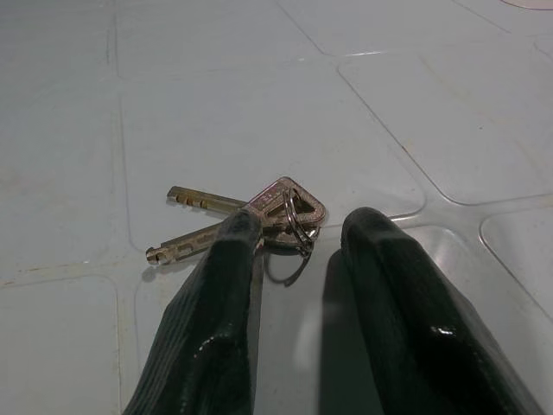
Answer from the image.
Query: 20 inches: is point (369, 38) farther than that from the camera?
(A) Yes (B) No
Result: B
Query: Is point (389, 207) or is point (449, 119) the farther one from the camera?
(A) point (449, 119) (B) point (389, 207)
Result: A
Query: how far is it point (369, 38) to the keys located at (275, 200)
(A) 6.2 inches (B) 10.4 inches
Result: A
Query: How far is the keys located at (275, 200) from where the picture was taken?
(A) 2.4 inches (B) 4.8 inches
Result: B
